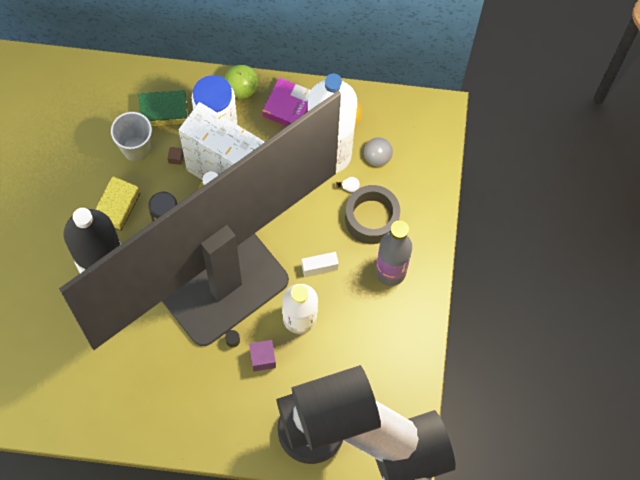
Tell me the distance from the camera to the bottle at (394, 255). In metres, please. Reply in plain English.
The camera is 2.35 metres from the bottle at (394, 255).
Along the viewing direction, how far away is the cup at (132, 135)? In metres, please. Reply in plain English.
The cup at (132, 135) sits about 2.58 metres away.
So how far away from us is the point at (63, 279) in this picture? In metres, please. Reply in plain English.
Somewhere near 2.49 metres.
What's the depth to the point at (278, 274)? In metres, please. Reply in plain English.
Around 2.49 metres.
What is the distance between the camera and the sponge at (164, 107)? In metres, please. Reply in plain English.
Approximately 2.58 metres.
Checking: how far is the point at (69, 266) from my camera right now? In metres, please. Reply in plain English.
Roughly 2.50 metres from the viewpoint.
Work out how far the point at (534, 179) is from the camera's viewpoint. In metres, please. Reply in plain English.
Its depth is about 3.34 metres.
